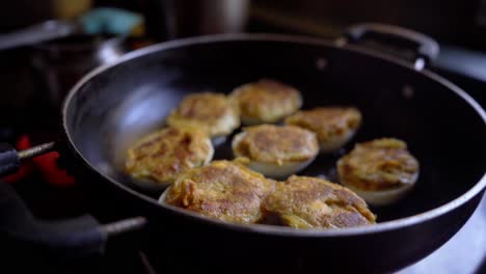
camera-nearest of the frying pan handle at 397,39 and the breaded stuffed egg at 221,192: the breaded stuffed egg
